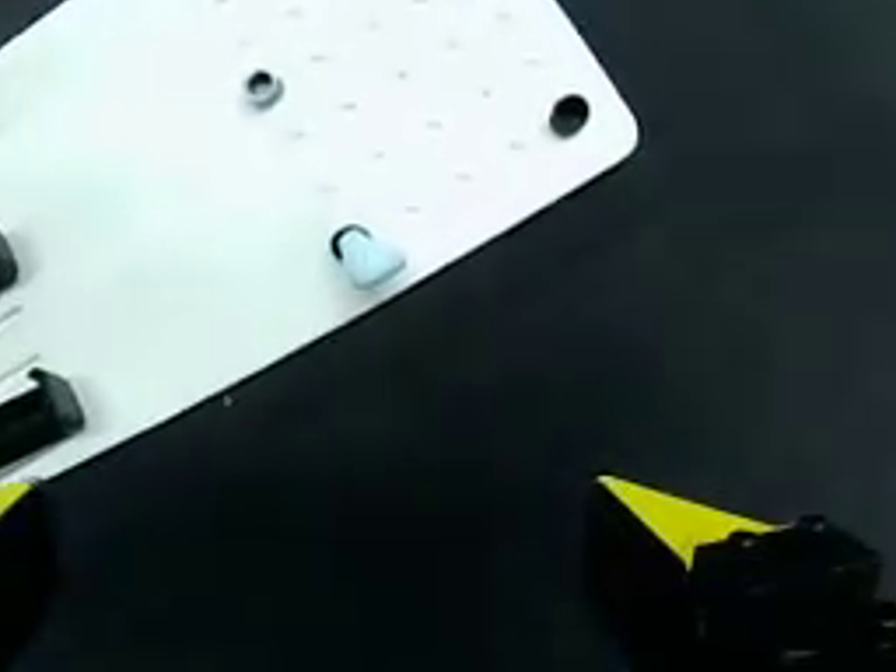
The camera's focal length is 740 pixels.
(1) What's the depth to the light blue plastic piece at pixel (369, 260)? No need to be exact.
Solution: 0.22 meters
